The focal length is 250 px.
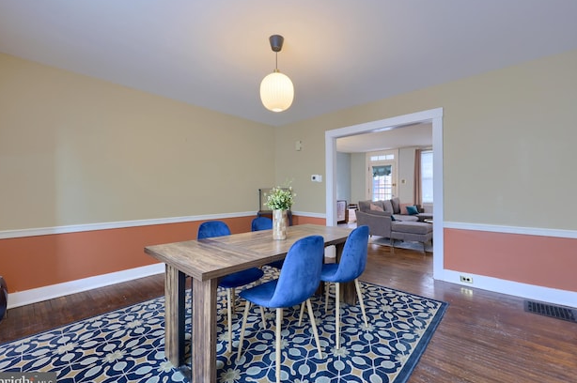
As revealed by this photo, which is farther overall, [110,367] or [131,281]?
[131,281]

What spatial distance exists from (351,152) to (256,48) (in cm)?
787

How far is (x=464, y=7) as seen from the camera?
1911 millimetres

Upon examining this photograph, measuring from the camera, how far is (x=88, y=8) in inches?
77.7

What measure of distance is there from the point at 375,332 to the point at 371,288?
0.97 m

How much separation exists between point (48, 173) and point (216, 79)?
218 centimetres

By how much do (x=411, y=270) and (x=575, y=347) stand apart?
186cm

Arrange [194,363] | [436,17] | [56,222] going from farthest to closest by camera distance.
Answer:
1. [56,222]
2. [436,17]
3. [194,363]

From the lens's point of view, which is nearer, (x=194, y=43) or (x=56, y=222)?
(x=194, y=43)

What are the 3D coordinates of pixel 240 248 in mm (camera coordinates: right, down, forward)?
(-373, 440, 1906)

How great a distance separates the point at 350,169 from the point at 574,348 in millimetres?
8439

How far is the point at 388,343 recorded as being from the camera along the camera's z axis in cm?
196

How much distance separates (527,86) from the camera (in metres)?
2.64

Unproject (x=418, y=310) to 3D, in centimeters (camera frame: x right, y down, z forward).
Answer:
(132, 121, 248)

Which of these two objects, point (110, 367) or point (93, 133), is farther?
point (93, 133)

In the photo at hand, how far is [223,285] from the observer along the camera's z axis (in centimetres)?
199

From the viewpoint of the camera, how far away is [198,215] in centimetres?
406

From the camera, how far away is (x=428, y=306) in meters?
2.55

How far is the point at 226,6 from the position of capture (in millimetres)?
1911

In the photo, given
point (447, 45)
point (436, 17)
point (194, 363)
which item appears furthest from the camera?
point (447, 45)

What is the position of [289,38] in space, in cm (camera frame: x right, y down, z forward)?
(1, -141, 228)

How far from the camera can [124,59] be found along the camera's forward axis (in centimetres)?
269

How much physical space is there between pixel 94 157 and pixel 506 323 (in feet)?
15.6
